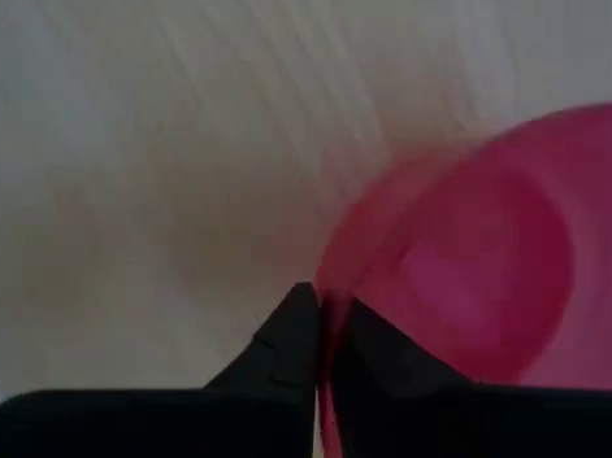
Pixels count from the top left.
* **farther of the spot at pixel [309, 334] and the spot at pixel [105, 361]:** the spot at pixel [105, 361]
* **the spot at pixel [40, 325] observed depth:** 110 millimeters
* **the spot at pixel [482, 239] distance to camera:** 134 millimeters
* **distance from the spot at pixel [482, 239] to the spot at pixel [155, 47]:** 108 millimeters
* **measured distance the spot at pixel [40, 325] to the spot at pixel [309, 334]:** 81 millimeters
